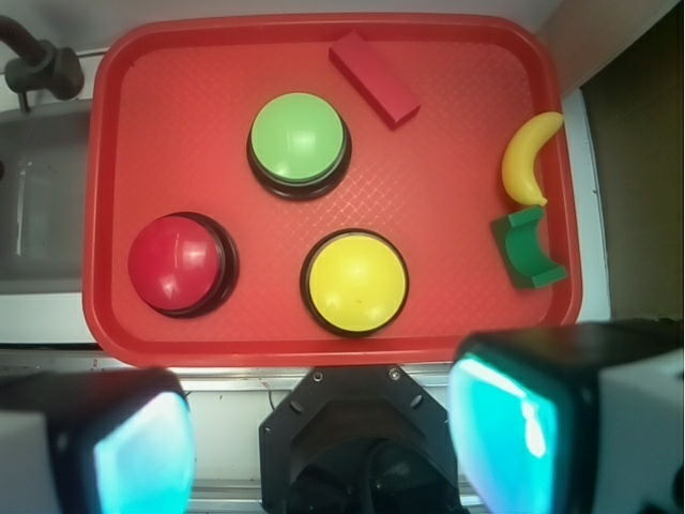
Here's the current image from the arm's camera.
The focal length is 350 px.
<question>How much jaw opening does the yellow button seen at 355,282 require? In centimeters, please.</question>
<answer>roughly 7.9 centimeters</answer>
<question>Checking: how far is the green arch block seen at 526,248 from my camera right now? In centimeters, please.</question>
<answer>Approximately 28.1 centimeters.</answer>
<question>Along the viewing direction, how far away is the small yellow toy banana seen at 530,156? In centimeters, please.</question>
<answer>I'd estimate 27.7 centimeters.</answer>
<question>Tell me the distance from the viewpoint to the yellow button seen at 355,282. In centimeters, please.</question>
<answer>Close to 25.5 centimeters.</answer>
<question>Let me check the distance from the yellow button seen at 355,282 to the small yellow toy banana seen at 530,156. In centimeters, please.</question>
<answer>Approximately 17.6 centimeters.</answer>
